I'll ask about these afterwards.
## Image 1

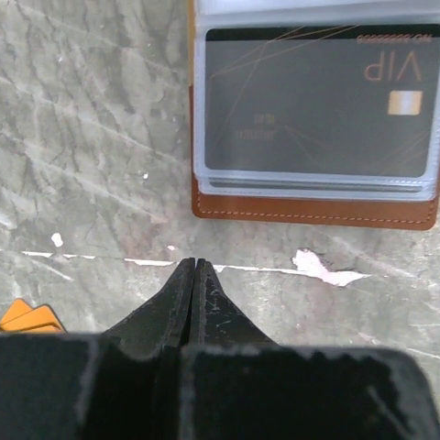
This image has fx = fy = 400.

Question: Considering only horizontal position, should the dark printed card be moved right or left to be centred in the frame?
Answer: left

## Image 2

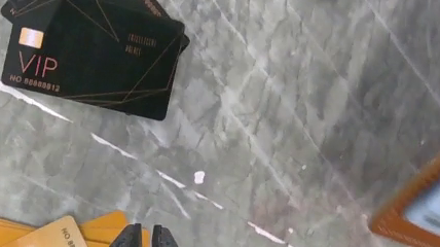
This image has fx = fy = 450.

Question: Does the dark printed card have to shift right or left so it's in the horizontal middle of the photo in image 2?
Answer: right

